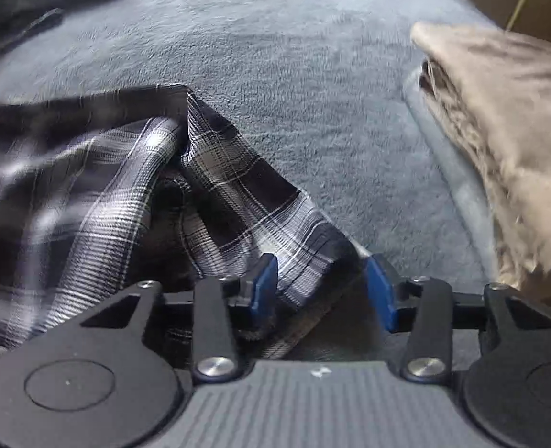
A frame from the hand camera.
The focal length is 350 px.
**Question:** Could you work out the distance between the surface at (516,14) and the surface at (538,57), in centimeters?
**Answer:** 84.7

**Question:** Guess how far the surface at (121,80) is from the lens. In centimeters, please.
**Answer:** 25.0

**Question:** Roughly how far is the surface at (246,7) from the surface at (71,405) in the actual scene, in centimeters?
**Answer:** 38.5

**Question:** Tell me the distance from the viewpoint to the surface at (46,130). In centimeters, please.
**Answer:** 19.8

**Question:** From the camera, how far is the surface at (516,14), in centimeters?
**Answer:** 73.6

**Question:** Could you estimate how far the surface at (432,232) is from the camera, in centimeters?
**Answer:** 19.4

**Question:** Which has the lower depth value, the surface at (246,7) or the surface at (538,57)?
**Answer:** surface at (538,57)

